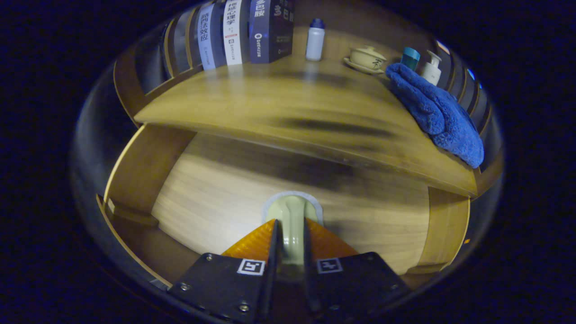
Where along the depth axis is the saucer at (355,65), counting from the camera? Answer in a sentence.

Seen from the camera, the saucer at (355,65) lies at a depth of 7.8 inches.

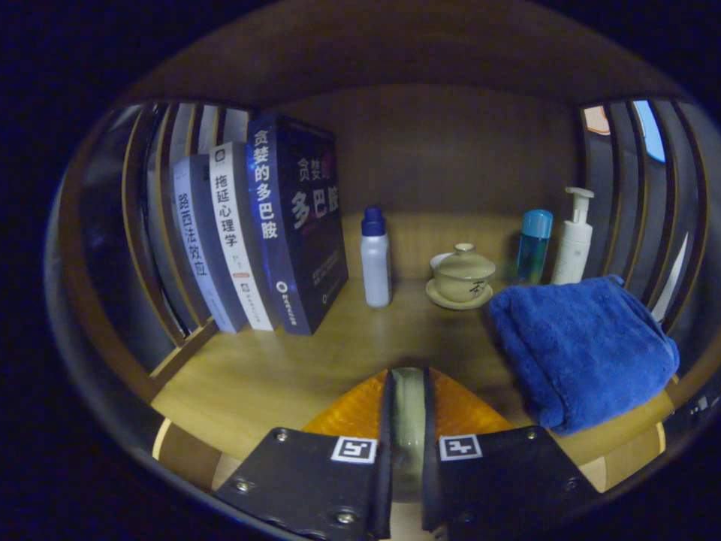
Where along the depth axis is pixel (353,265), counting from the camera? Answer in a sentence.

Seen from the camera, pixel (353,265) lies at a depth of 15.9 inches.

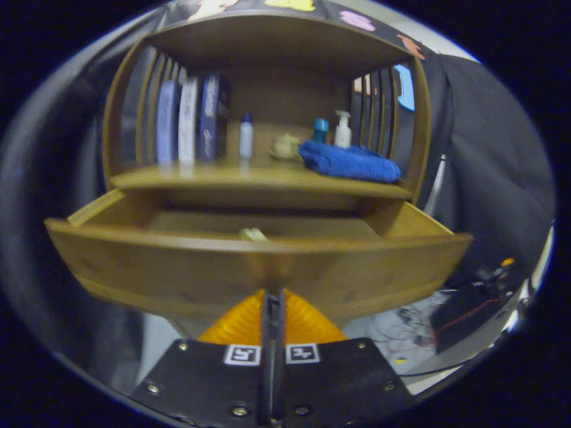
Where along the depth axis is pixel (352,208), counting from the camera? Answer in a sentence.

Seen from the camera, pixel (352,208) lies at a depth of 19.2 inches.

